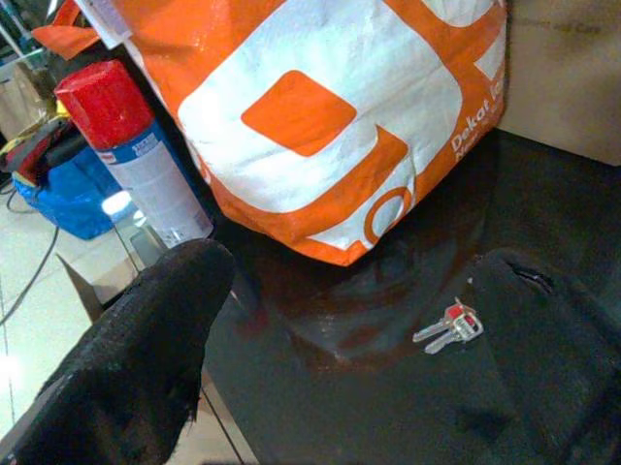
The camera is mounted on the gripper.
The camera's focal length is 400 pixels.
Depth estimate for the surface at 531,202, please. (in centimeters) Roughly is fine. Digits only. 36
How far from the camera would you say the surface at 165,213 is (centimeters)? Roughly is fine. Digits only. 40
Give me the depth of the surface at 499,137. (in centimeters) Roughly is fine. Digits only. 43
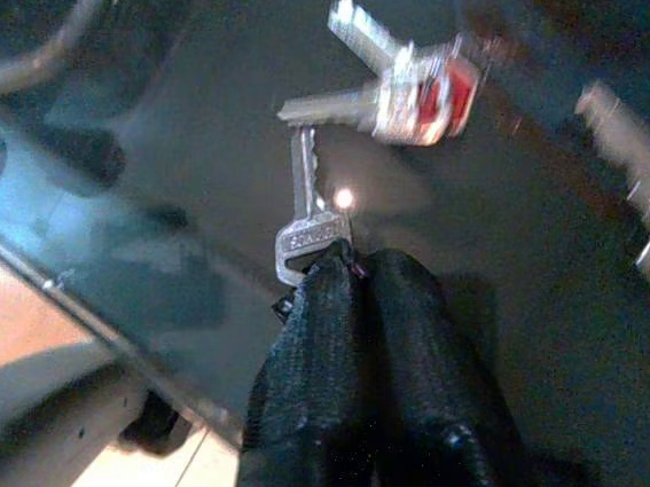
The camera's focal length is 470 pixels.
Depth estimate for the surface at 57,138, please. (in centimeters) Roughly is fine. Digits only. 15
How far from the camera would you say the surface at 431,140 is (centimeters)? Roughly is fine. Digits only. 11
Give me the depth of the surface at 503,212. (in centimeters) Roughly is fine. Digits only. 11
